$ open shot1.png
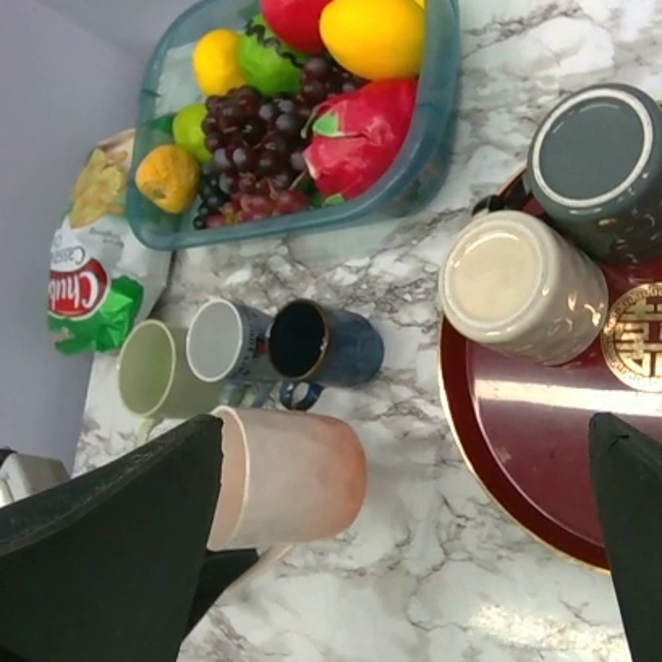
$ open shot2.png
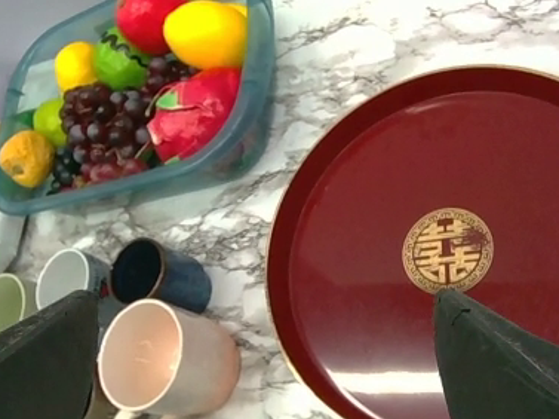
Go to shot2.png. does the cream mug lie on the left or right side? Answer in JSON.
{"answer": "left"}
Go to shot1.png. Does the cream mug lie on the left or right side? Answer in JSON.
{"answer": "right"}
